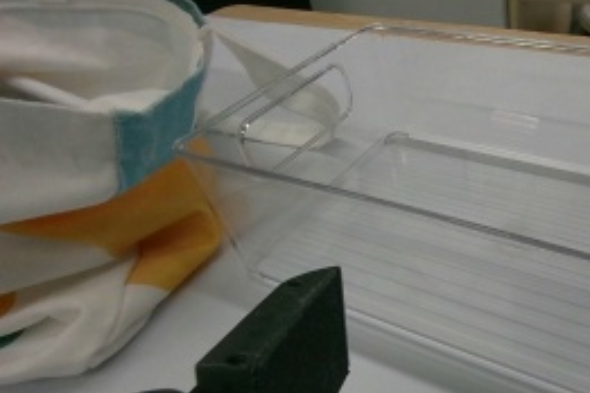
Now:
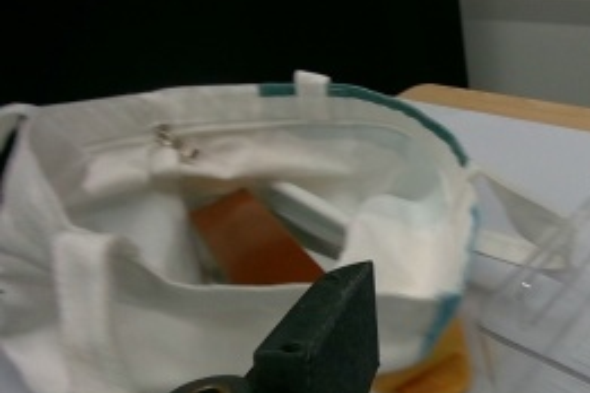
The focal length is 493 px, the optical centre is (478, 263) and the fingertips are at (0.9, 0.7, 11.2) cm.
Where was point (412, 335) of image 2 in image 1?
[102, 163]
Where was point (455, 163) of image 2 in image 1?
[195, 30]
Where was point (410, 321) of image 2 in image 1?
[88, 141]
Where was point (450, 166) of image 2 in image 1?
[194, 35]
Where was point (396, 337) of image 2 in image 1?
[85, 167]
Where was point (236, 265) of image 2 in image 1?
out of view
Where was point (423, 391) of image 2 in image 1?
[165, 252]
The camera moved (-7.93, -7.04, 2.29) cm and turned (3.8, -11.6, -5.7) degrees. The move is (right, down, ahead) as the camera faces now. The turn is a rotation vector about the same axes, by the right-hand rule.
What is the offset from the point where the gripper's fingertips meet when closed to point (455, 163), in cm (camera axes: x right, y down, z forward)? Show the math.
Match in image 1: (195, 30)
Lens distortion: small
Without the rotation = (195, 30) rotated by (-3.8, 11.6, 5.7) degrees = (341, 67)
Disparity in x = 341 - 455 = -114 px
Pixels from centre = 341 - 478 = -137 px
Depth = (focal length × move right - pixels from centre × move ahead) / disparity = (493 × (-7.93) - (-137) × 2.29) / (-114) = (-3909.49 - (-313.73)) / (-114) = -3595.76 / (-114) = 31.5 cm
Right of the camera = (x - centre x) × depth / focal length = (455 - 478) × 31.5 / 493 = -1.5 cm
Down from the camera = (y - centre y) × depth / focal length = (163 - 263) × 31.5 / 493 = -6.4 cm
From the fingertips = (right, down, depth) - fingertips = (-1.5, -6.4, 31.5) - (0.9, 0.7, 11.2) = (-2.4, -7.1, 20.3) cm
Between the fingers? no
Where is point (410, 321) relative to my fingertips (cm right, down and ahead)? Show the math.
Match in image 1: (88, 141)
Lens distortion: small
Without the rotation = (88, 141) rotated by (-3.8, 11.6, 5.7) degrees = (244, 159)
Disparity in x = 244 - 410 = -166 px
Pixels from centre = 244 - 478 = -234 px
Depth = (focal length × move right - pixels from centre × move ahead) / disparity = (493 × (-7.93) - (-234) × 2.29) / (-166) = (-3909.49 - (-535.86)) / (-166) = -3373.63 / (-166) = 20.3 cm
Right of the camera = (x - centre x) × depth / focal length = (410 - 478) × 20.3 / 493 = -2.8 cm
Down from the camera = (y - centre y) × depth / focal length = (321 - 263) × 20.3 / 493 = 2.4 cm
From the fingertips = (right, down, depth) - fingertips = (-2.8, 2.4, 20.3) - (0.9, 0.7, 11.2) = (-3.7, 1.7, 9.1) cm
Between the fingers? no
